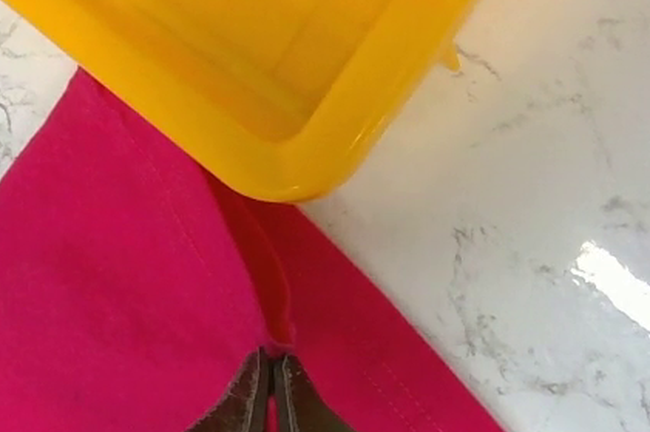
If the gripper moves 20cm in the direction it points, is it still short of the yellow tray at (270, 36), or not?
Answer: Nope
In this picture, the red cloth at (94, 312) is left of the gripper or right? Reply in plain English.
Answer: Pretty sure it's left.
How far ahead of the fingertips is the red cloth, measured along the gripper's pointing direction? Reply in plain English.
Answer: Approximately 4.7cm.
